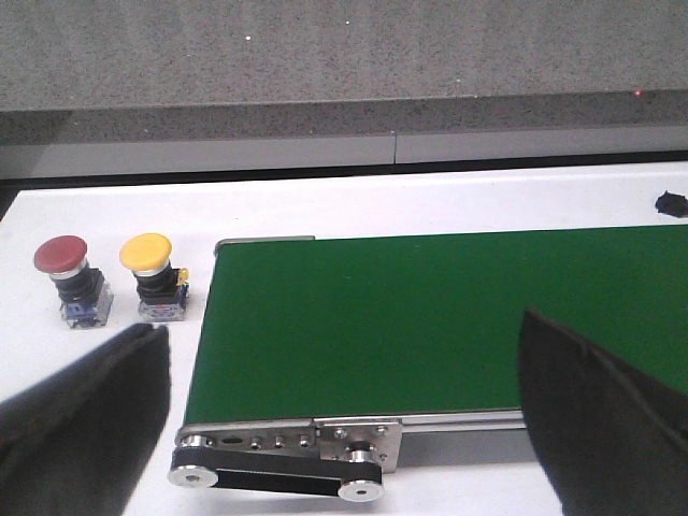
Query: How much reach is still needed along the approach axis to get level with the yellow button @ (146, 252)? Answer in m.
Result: 0.282
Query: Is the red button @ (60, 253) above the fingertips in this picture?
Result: yes
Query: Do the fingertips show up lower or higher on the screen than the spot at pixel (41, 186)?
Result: lower
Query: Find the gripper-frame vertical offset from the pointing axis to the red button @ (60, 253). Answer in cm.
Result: 8.2 down
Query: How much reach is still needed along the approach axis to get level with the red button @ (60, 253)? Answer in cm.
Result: 28.1
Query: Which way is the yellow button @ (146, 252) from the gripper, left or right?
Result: left
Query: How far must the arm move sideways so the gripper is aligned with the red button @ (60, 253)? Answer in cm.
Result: 21.1 left
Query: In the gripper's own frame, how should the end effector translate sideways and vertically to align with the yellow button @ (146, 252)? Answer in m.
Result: 0.147 left / 0.082 down
